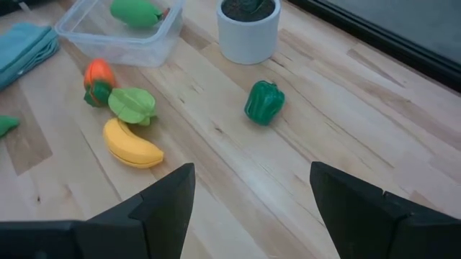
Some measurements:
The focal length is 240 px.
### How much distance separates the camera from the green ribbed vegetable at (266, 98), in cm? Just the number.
29

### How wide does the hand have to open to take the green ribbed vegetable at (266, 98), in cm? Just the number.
4

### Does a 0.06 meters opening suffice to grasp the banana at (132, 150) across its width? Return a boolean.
True

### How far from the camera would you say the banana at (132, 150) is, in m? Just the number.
0.28

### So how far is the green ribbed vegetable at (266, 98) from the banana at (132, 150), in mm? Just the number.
175

